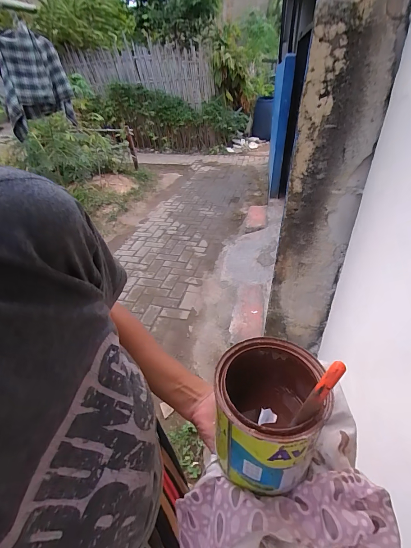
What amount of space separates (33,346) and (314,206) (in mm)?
1053

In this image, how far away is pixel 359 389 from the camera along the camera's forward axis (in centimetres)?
125.1

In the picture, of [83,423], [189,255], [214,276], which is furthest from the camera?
[189,255]

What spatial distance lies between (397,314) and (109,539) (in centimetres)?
124.9

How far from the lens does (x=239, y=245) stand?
2.90 metres

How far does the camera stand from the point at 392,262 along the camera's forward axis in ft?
3.69

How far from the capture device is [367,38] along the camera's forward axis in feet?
2.55

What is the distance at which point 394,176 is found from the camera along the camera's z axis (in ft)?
3.42

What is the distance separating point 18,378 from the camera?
16.1 cm

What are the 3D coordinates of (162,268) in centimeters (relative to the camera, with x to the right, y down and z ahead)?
(-38.1, -4.9, 267.2)

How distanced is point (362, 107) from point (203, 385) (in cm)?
88.9

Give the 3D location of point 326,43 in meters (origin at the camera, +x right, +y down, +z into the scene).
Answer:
(0.321, -0.614, 0.800)

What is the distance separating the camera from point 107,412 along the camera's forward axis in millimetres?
222

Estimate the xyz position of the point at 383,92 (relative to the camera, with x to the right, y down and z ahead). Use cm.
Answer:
(48.5, -49.6, 82.2)

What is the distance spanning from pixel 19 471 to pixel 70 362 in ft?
0.21

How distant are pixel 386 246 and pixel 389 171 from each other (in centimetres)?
26.6

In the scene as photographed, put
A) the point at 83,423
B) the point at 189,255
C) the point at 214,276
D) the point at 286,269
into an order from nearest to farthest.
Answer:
the point at 83,423 → the point at 286,269 → the point at 214,276 → the point at 189,255

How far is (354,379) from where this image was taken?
49.98 inches

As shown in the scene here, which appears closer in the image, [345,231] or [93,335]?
[93,335]

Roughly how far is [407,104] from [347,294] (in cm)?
67.2

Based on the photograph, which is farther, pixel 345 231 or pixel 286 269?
pixel 286 269

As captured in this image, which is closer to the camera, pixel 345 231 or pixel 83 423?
pixel 83 423

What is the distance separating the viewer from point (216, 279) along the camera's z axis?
252.6 centimetres
